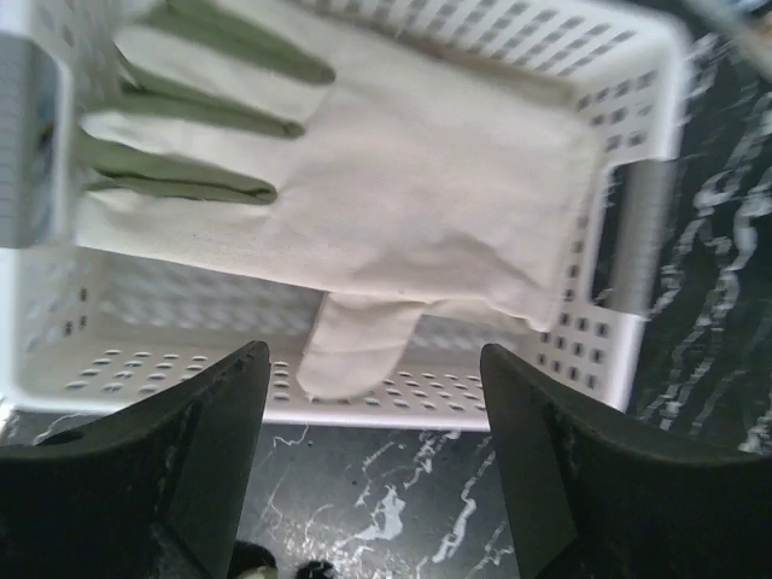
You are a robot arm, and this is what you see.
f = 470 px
Q1. Which side of the frame should the arm head for if it wants to avoid the basket at column 105, row 331: right or left?
A1. Right

Q2. Suppose another picture is butted against this photo's right edge. Is the basket at column 105, row 331 nearer that shared border than the opposite edge?
A2. No

